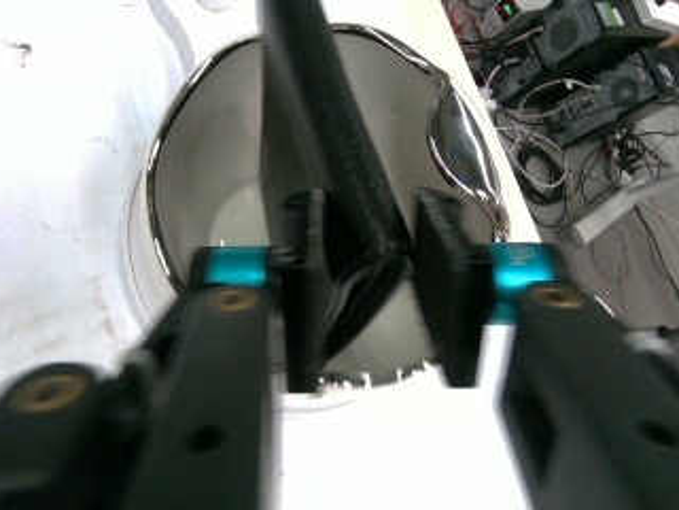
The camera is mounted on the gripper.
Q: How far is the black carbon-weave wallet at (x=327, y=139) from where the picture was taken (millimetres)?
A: Depth: 105mm.
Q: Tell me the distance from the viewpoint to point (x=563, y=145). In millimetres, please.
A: It's 1549mm away.
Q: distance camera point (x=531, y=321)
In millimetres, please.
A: Close to 70mm.
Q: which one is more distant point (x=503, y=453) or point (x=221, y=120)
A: Point (x=503, y=453), I'd say.
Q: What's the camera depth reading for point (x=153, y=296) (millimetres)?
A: Around 191mm.
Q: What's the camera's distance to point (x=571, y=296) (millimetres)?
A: Approximately 75mm.
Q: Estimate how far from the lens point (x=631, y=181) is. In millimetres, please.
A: I'd say 1640mm.
